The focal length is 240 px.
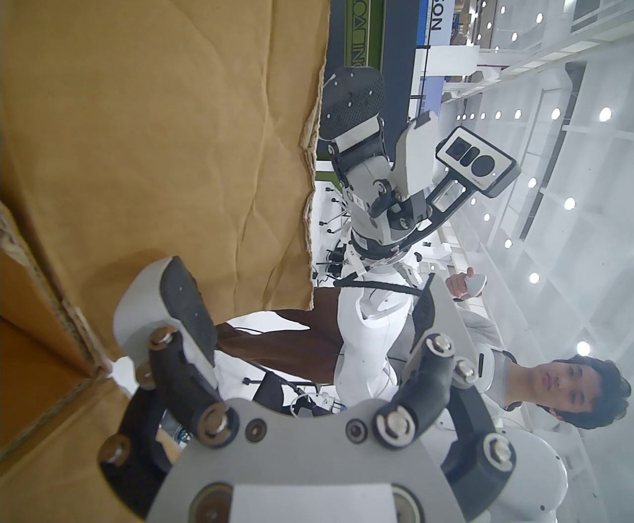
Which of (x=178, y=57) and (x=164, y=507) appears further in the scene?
(x=178, y=57)

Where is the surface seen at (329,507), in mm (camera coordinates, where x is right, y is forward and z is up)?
(4, 44, -49)

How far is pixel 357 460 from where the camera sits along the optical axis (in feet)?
0.168

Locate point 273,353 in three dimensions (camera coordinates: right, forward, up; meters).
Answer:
(-0.127, 0.859, -0.327)

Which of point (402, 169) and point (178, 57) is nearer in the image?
point (178, 57)

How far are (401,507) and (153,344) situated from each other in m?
0.078

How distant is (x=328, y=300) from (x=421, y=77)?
5473mm

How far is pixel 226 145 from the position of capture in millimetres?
111

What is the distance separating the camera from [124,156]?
3.48 inches

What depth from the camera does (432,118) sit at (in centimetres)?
13.6

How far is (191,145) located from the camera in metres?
0.101

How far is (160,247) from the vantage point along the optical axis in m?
0.110

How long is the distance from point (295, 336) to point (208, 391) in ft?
2.702

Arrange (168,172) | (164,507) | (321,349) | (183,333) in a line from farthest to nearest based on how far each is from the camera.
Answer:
1. (321,349)
2. (168,172)
3. (183,333)
4. (164,507)

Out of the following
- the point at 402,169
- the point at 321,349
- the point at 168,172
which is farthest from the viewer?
the point at 321,349

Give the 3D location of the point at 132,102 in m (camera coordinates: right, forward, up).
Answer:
(-0.065, 0.083, 0.060)

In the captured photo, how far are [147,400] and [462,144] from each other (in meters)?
0.286

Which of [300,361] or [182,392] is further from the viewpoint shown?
[300,361]

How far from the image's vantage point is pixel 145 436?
0.069 metres

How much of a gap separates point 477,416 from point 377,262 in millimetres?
198

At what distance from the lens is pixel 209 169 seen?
11.1 cm

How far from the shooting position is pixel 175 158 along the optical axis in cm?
10.0
